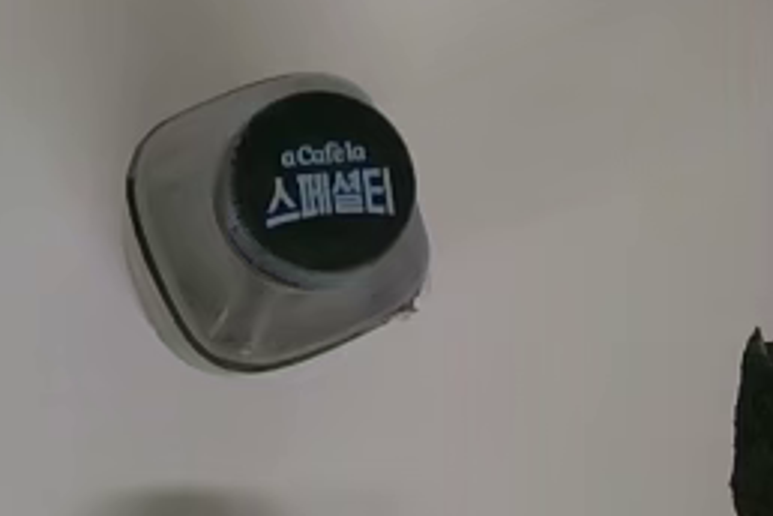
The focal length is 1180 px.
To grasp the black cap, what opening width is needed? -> 38 mm
